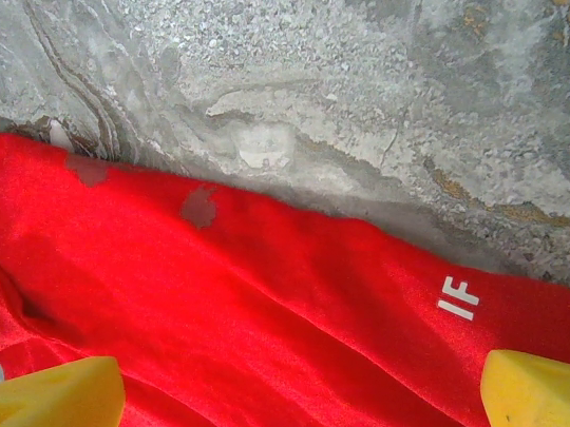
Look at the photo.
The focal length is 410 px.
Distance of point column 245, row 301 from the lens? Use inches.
6.0 inches.
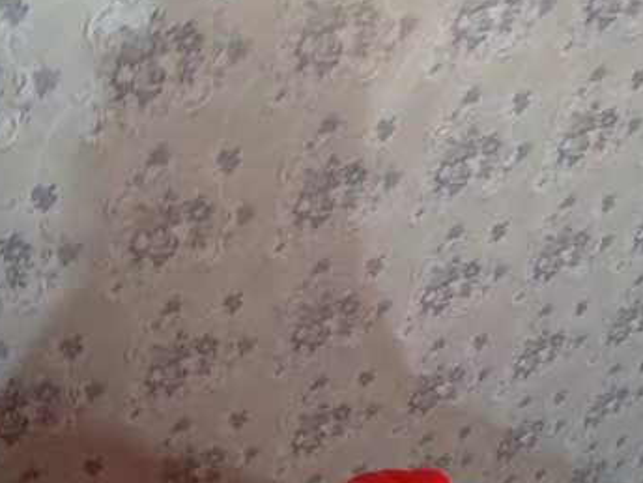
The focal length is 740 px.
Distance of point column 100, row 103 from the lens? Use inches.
13.6 inches.
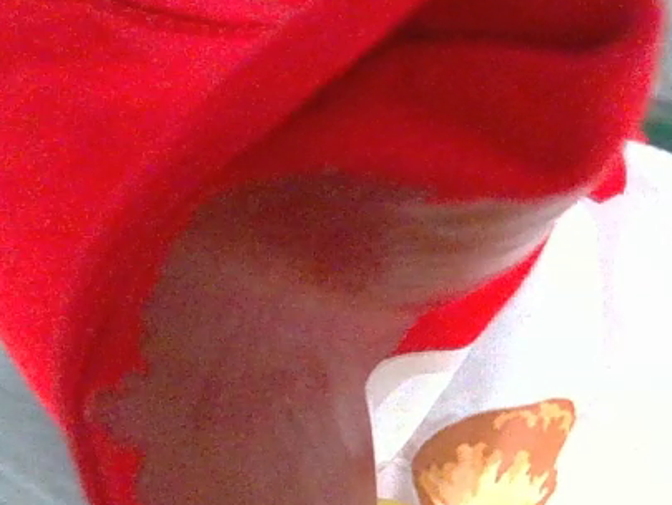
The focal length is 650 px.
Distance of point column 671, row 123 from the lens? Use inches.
7.3 inches.
